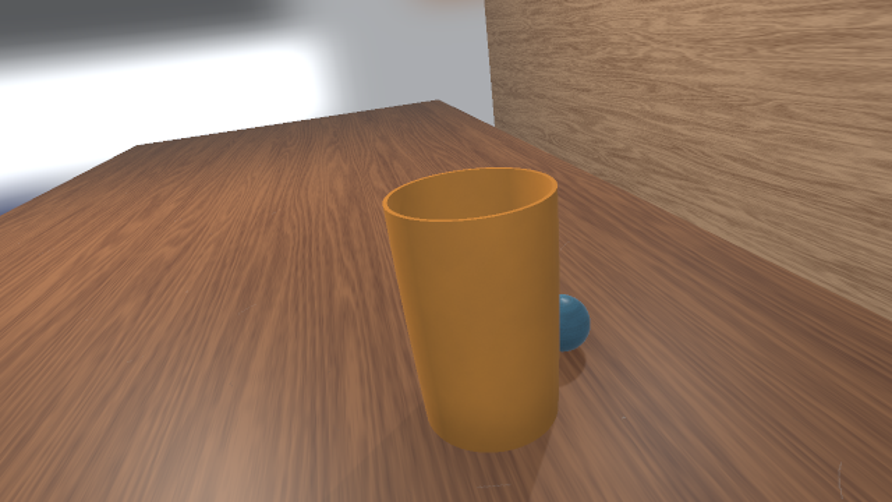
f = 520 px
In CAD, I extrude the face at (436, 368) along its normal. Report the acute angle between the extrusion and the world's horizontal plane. 3 degrees.
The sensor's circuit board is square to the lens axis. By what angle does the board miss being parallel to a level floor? 67 degrees.
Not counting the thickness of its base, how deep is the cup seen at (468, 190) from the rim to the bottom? 14.1 centimeters.
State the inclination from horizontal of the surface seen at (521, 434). 87 degrees.
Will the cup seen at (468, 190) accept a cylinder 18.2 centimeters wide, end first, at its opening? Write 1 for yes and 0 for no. 0
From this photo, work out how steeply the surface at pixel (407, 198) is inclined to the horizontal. 89 degrees.
